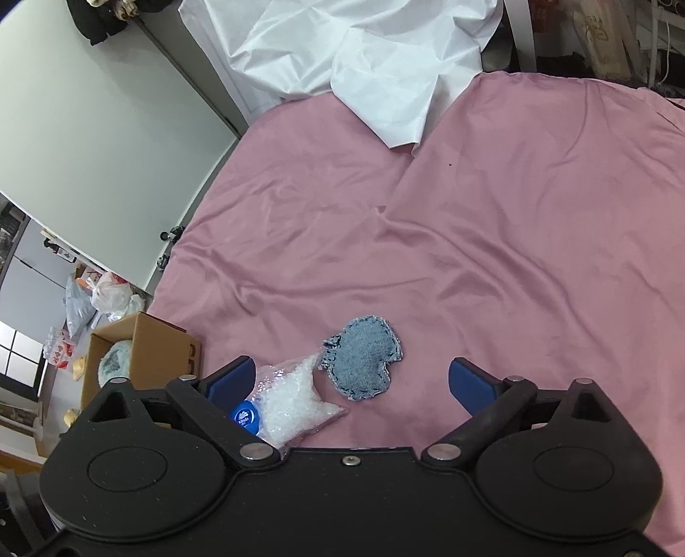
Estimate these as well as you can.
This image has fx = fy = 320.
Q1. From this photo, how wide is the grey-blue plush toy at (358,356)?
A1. Approx. 5.9 cm

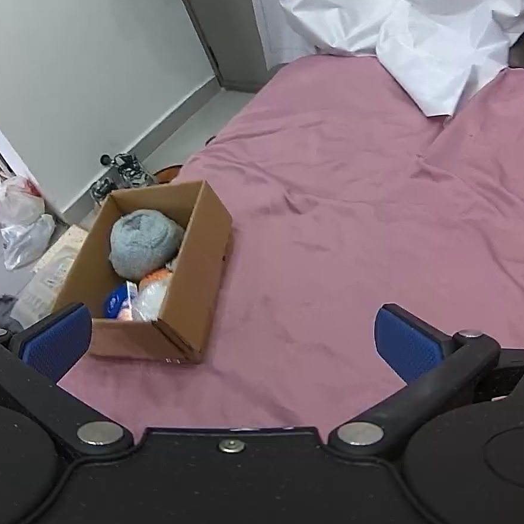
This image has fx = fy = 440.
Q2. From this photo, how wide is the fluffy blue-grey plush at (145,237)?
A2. Approx. 9.3 cm

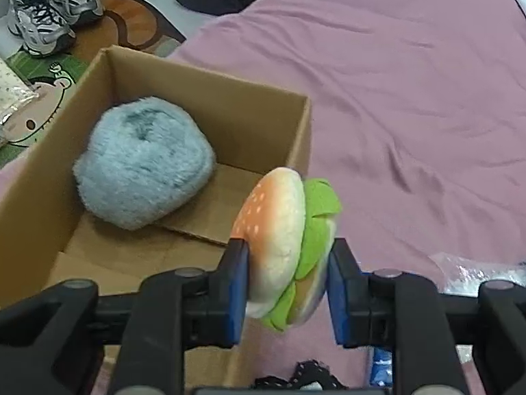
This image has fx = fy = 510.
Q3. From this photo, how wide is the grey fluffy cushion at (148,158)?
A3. Approx. 9.3 cm

